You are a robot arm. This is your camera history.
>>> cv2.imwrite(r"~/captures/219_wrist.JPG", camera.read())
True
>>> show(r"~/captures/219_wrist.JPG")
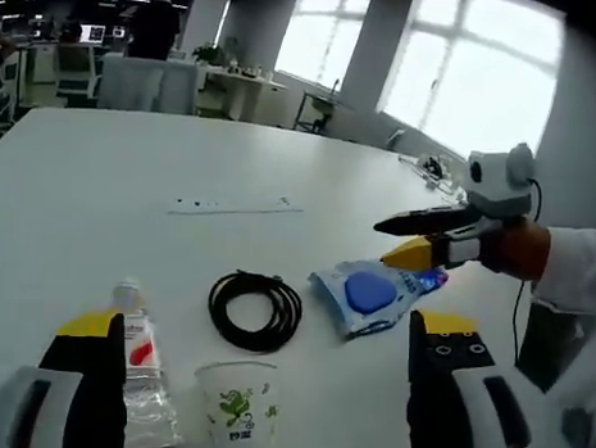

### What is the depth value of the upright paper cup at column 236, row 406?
It's roughly 7 inches from the lens.

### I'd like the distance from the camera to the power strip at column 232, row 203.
Close to 20 inches.

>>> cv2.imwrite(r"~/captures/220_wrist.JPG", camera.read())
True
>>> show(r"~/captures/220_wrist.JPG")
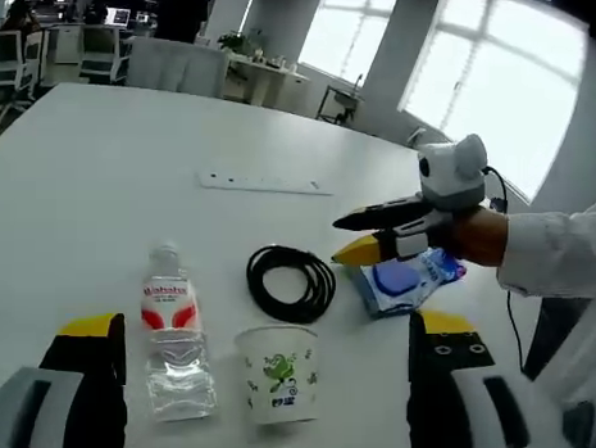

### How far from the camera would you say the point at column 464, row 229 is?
I'd estimate 10 inches.

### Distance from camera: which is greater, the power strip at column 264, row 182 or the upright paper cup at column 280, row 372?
My answer is the power strip.

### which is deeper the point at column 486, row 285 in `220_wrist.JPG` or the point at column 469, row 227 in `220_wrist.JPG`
The point at column 486, row 285 in `220_wrist.JPG` lies farther out.

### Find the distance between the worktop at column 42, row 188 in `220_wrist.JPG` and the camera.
That's 10 inches.

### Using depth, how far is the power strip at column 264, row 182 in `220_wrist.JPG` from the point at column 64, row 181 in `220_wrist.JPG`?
That's roughly 14 inches.

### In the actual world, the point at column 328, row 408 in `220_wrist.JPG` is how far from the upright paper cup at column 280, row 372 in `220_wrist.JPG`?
The distance is about 4 inches.

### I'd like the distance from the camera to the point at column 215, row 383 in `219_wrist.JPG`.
The depth is 7 inches.

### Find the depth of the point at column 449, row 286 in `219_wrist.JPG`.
The point at column 449, row 286 in `219_wrist.JPG` sits about 21 inches away.

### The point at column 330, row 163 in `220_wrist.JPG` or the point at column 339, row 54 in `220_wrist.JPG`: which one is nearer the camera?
The point at column 330, row 163 in `220_wrist.JPG` is nearer the lens.

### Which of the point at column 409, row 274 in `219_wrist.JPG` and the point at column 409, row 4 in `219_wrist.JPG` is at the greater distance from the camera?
The point at column 409, row 4 in `219_wrist.JPG` is deeper.

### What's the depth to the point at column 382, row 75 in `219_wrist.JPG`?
103 inches from the camera.

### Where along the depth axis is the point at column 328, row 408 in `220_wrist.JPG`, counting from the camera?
Its depth is about 9 inches.

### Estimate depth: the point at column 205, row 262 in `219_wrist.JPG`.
Somewhere near 14 inches.

